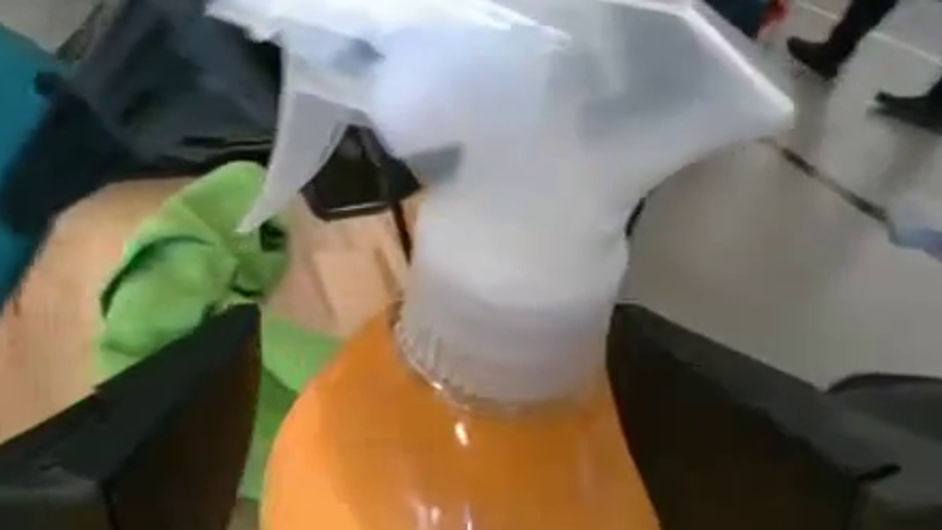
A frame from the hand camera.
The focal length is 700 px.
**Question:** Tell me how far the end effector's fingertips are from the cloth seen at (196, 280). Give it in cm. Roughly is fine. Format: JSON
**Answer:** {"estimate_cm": 26}

